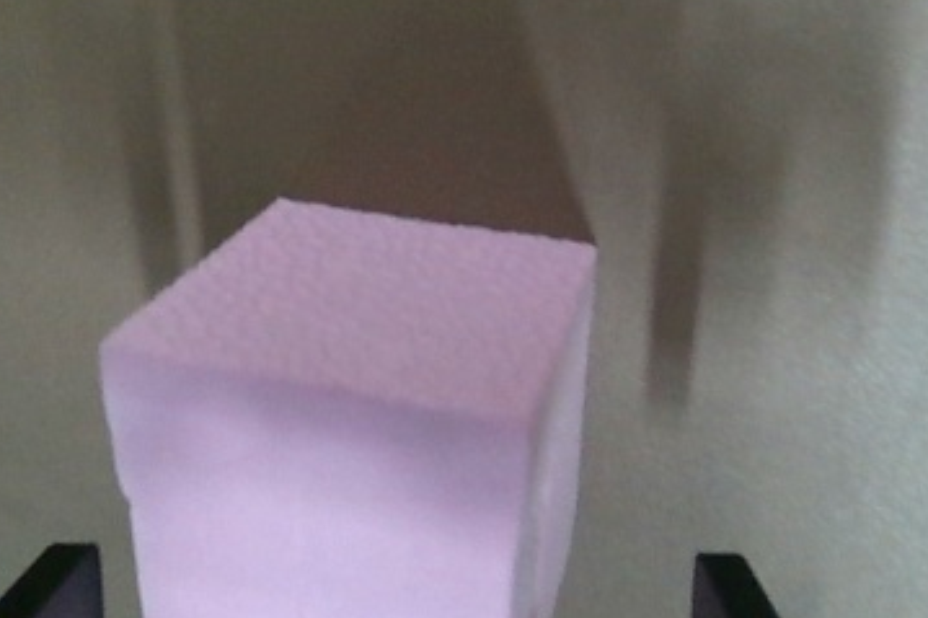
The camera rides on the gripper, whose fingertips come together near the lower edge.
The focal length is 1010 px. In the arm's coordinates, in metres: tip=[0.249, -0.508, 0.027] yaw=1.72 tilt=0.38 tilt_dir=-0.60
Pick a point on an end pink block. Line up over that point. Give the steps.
End pink block: pixel (355, 448)
Where the gripper would land: (400, 604)
Error right in the image ≈ 0.004 m
Error up in the image ≈ 0.044 m
Image right, in the arm's axes = (cos(yaw), sin(yaw)) = (cos(1.72), sin(1.72)) = (-0.149, 0.989)
Image up, in the arm's axes = (-sin(yaw), cos(yaw)) = (-0.989, -0.149)
Move = error right · image right + error up · image up = 0.004 · (-0.149, 0.989) + 0.044 · (-0.989, -0.149) = (-0.044, -0.003) m
Goal = tip + move = (0.249, -0.508) + (-0.044, -0.003) = (0.205, -0.511) m
Distance to move = √((-0.044)² + (-0.003)²) = 0.044 m
Already lined up (within 0.02 m)? 0.044 ≥ 0.02, so no
